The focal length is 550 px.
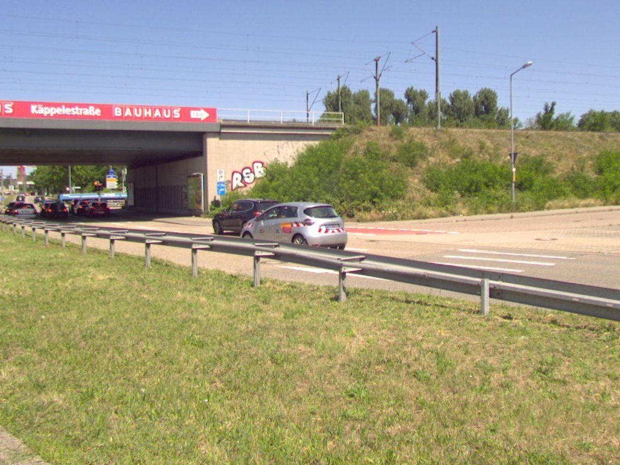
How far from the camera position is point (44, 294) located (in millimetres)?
8849

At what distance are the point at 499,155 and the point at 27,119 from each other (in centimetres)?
3447

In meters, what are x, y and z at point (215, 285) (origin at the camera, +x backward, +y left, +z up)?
(-9.39, 1.61, -0.87)

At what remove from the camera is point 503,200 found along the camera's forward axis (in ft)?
108

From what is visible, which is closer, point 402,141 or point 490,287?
point 490,287

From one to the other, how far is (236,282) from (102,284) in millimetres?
2376

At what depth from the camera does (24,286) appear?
9.64 m

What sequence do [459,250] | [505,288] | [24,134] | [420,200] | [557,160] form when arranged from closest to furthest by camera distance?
[505,288] → [459,250] → [420,200] → [24,134] → [557,160]

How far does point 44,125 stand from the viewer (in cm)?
3523

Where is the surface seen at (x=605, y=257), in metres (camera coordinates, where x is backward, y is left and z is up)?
(-14.57, -7.89, -0.63)

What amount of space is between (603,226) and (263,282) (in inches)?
848

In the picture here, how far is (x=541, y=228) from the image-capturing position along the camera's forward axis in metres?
25.1

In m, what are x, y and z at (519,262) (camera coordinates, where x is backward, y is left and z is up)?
(-13.59, -5.20, -0.72)

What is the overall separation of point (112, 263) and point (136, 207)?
50.6m

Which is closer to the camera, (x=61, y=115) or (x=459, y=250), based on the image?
(x=459, y=250)

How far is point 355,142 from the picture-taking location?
40.6m

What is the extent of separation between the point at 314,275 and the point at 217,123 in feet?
100

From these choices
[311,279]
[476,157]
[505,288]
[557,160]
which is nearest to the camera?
[505,288]

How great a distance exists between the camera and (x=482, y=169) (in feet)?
125

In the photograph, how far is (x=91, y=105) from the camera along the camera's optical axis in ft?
119

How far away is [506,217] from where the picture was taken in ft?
103

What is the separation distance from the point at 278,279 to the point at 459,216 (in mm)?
23857

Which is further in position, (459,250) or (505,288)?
(459,250)
